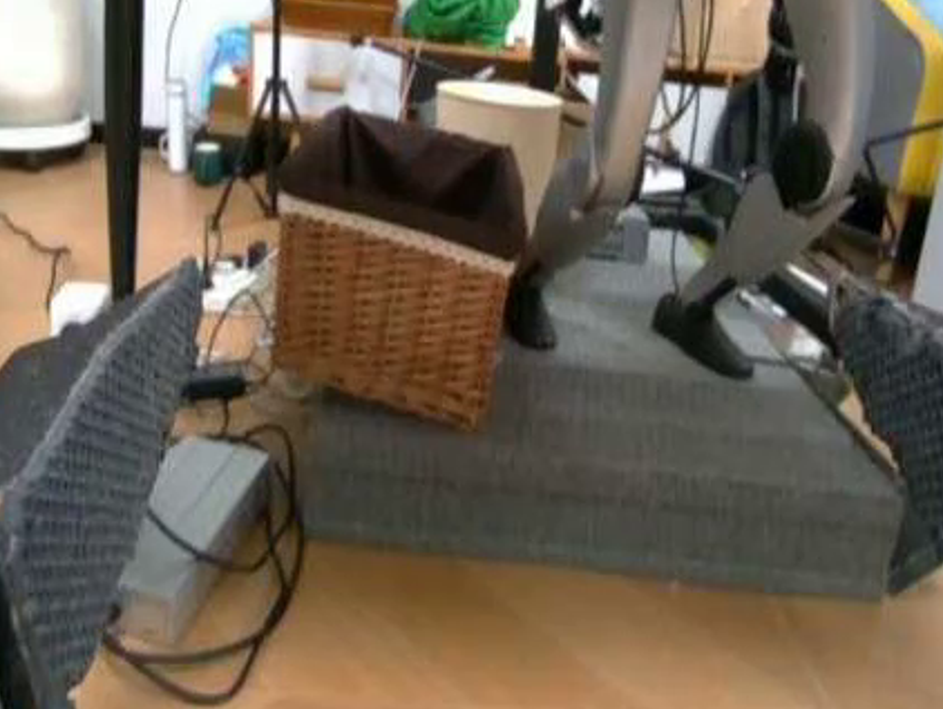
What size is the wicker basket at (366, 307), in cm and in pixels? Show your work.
Real span ≈ 29.0 cm
Opposite edges: (279, 282), (496, 346)
Span in the image = √((496 − 279)² + (346 − 282)²) = 226 px
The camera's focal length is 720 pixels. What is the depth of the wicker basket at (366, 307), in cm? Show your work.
Distance from the camera = focal length × real span / span in the image = 720 × 29.0 / 226 = 92.4 cm
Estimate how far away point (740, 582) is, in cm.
94.6
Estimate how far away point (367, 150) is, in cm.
127.6
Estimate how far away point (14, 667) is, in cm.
7.2
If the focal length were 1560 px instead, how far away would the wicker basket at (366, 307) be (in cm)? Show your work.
Distance from the camera = focal length × real span / span in the image = 1560 × 29.0 / 226 = 200.2 cm
